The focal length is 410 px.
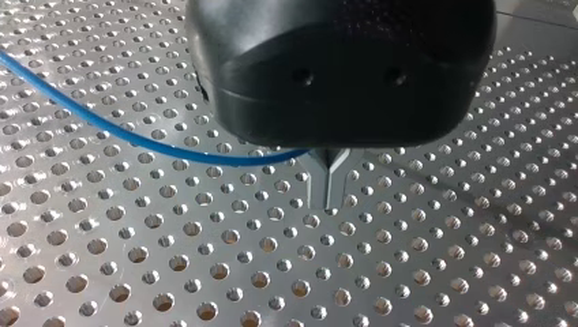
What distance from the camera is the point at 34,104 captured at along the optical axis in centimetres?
25.1

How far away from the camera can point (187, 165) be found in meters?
0.236

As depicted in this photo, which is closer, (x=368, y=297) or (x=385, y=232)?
(x=368, y=297)

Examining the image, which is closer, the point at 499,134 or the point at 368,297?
the point at 368,297

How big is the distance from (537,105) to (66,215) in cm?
32.8

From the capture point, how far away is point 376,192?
0.241 metres

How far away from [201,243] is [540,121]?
0.258 meters

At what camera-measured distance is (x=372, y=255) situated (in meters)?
0.213

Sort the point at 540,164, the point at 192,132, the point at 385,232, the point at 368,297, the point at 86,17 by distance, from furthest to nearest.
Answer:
1. the point at 86,17
2. the point at 540,164
3. the point at 192,132
4. the point at 385,232
5. the point at 368,297

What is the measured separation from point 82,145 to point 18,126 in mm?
40

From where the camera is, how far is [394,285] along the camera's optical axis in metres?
0.203

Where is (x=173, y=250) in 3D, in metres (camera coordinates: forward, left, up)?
(0.201, 0.058, -0.036)

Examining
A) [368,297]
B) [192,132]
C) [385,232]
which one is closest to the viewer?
[368,297]

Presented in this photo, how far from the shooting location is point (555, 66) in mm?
359

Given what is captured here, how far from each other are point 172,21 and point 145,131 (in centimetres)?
12.3

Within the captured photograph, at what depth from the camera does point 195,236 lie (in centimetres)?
20.7

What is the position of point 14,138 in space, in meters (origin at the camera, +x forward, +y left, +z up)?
(0.233, 0.157, 0.021)

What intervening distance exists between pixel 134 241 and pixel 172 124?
83 millimetres

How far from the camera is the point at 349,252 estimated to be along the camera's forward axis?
0.212 metres

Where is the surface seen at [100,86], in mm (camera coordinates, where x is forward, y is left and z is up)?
(268, 125, 58)

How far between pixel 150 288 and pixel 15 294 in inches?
2.21

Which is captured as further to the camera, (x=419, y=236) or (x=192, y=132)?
(x=192, y=132)

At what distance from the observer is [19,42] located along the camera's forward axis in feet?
0.938
